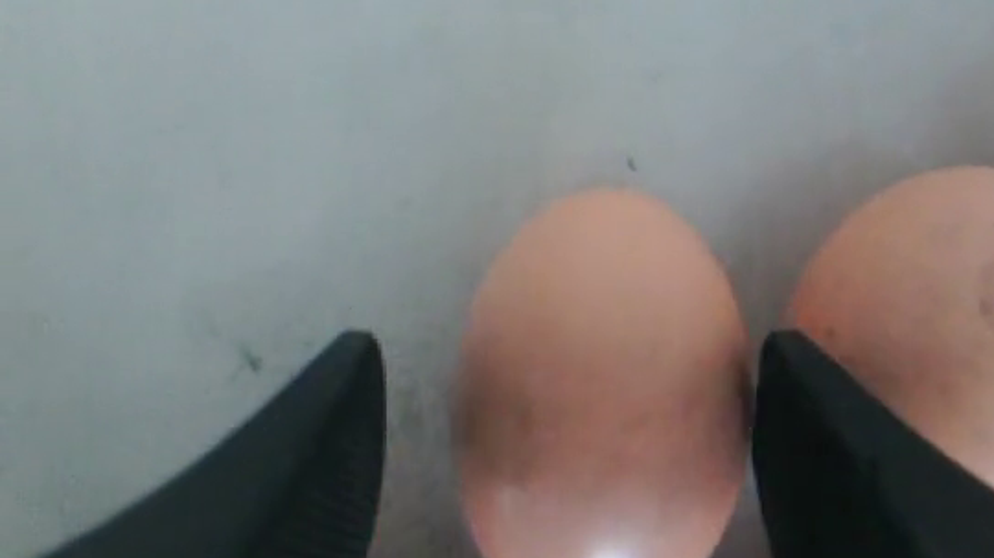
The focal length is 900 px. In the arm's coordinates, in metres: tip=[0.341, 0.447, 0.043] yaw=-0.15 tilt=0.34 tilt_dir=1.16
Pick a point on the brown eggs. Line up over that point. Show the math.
Brown eggs: at (604, 395)
Going straight down, the gripper lands at: (580, 396)
Error right in the picture ≈ 0.003 m
Error up in the picture ≈ 0.002 m
Picture right, in the arm's axes = (cos(yaw), sin(yaw)) = (cos(-0.15), sin(-0.15)) = (0.989, -0.149)
Picture up, in the arm's axes = (-sin(yaw), cos(yaw)) = (0.149, 0.989)
Move = error right * picture right + error up * picture up = 0.003 * (0.989, -0.149) + 0.002 * (0.149, 0.989) = (0.003, 0.002) m
Target = tip + move = (0.341, 0.447) + (0.003, 0.002) = (0.344, 0.449) m
Distance to move = sqrt(0.003^2 + 0.002^2) = 0.004 m
Lined up before moving (within 0.02 m)? 0.004 < 0.02, so yes
